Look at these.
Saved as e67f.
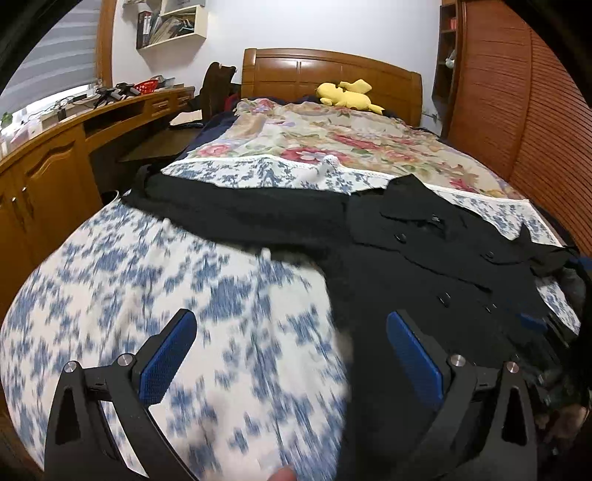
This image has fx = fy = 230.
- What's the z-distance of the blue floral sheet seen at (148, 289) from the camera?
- 23.0 cm
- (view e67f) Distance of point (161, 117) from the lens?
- 107.5 cm
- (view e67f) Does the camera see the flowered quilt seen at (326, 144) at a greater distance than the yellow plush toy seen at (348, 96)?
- No
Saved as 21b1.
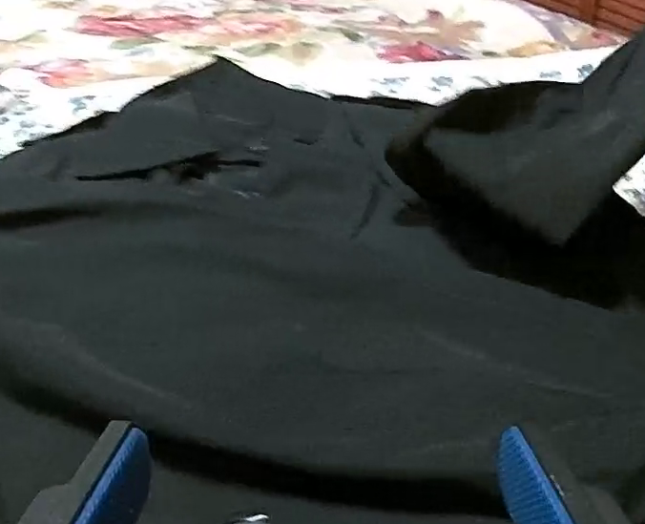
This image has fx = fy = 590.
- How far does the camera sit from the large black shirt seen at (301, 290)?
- 27.5 cm
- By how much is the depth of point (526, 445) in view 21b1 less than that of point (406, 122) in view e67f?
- 129.7 cm
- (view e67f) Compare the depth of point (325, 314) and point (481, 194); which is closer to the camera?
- Point (325, 314)
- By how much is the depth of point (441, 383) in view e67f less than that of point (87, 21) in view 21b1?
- 81.8 cm
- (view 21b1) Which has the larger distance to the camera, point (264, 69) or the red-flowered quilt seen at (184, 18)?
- The red-flowered quilt seen at (184, 18)
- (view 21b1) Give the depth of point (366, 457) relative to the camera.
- 19.0 cm
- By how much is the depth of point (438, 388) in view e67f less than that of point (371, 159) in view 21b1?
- 34.6 cm
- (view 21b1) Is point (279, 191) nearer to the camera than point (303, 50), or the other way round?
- Point (279, 191)
